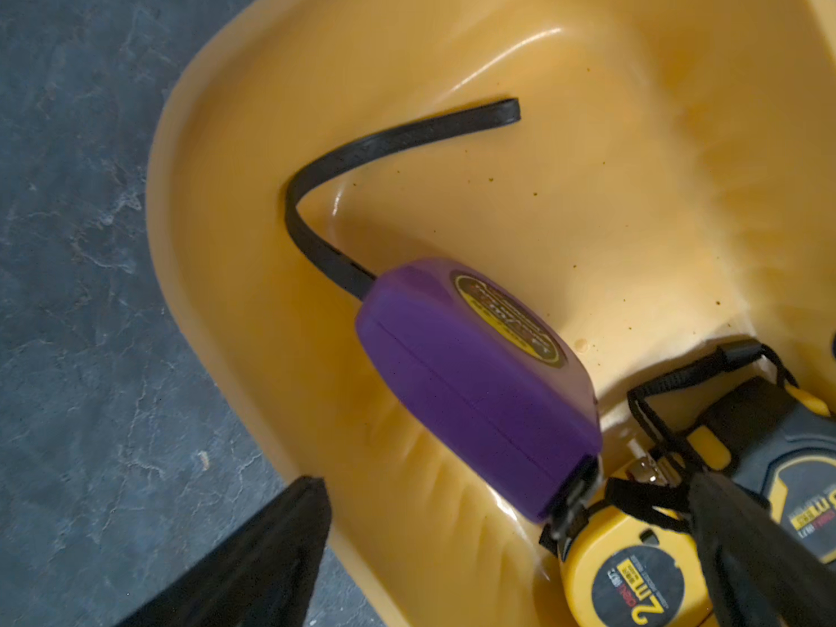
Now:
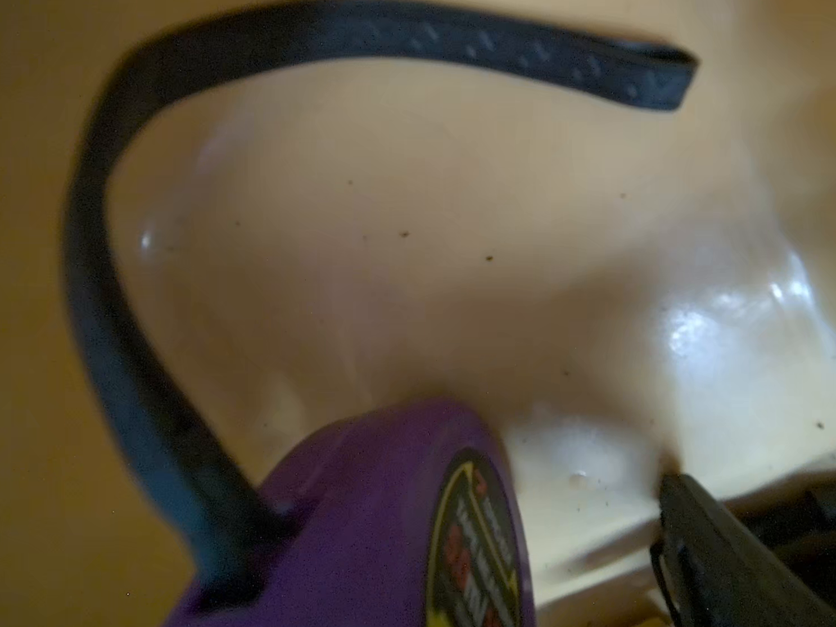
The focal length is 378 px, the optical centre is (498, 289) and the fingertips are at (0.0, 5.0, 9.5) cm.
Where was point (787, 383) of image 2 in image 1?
[695, 274]
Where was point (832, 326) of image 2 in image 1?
[714, 237]
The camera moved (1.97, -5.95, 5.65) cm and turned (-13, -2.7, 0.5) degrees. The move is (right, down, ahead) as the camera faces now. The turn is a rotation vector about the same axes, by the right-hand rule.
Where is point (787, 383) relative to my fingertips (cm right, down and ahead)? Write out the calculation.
In image 1: (695, 274)
Lens distortion: small
With the camera's turn undone = (695, 274) rotated by (13, 2.7, -0.5) degrees = (726, 182)
Parallax in y = 182 - 383 = -201 px
Pixels from centre = 182 - 289 = -107 px
Depth = (focal length * move down - pixels from centre * move ahead) / parallax = (378 * (-5.95) - (-107) * 5.65) / (-201) = (-2249.1 - (-604.55)) / (-201) = -1644.55 / (-201) = 8.2 cm
Right of the camera = (x - centre x) * depth / focal length = (787 - 498) * 8.2 / 378 = 6.3 cm
Down from the camera = (y - centre y) * depth / focal length = (383 - 289) * 8.2 / 378 = 2.0 cm
Offset = (right, down, depth) - fingertips = (6.3, 2.0, 8.2) - (0.0, 5.0, 9.5) = (6.3, -3.0, -1.3) cm
Between the fingers? no
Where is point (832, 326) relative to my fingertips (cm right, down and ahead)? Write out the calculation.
In image 1: (714, 237)
Lens distortion: small
With the camera's turn undone = (714, 237) rotated by (13, 2.7, -0.5) degrees = (752, 140)
Parallax in y = 140 - 326 = -186 px
Pixels from centre = 140 - 289 = -149 px
Depth = (focal length * move down - pixels from centre * move ahead) / parallax = (378 * (-5.95) - (-149) * 5.65) / (-186) = (-2249.1 - (-841.85)) / (-186) = -1407.25 / (-186) = 7.6 cm
Right of the camera = (x - centre x) * depth / focal length = (832 - 498) * 7.6 / 378 = 6.7 cm
Down from the camera = (y - centre y) * depth / focal length = (326 - 289) * 7.6 / 378 = 0.7 cm
Offset = (right, down, depth) - fingertips = (6.7, 0.7, 7.6) - (0.0, 5.0, 9.5) = (6.7, -4.3, -1.9) cm
Between the fingers? no
